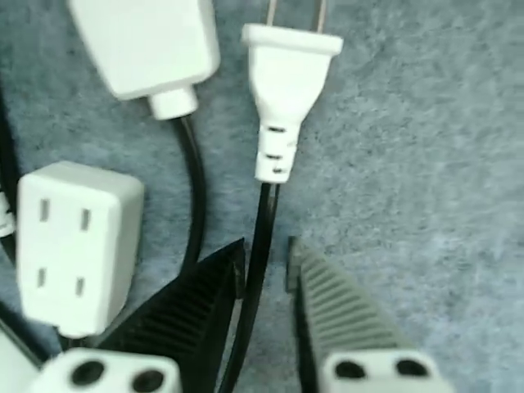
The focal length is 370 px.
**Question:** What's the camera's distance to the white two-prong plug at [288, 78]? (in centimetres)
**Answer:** About 9.1 centimetres.

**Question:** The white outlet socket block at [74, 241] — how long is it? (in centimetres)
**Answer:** It's about 5.3 centimetres long.

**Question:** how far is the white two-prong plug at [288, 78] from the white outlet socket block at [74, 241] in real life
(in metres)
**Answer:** Approximately 0.073 metres.

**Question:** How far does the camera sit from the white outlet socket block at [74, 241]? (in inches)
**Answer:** Estimated at 4.1 inches.

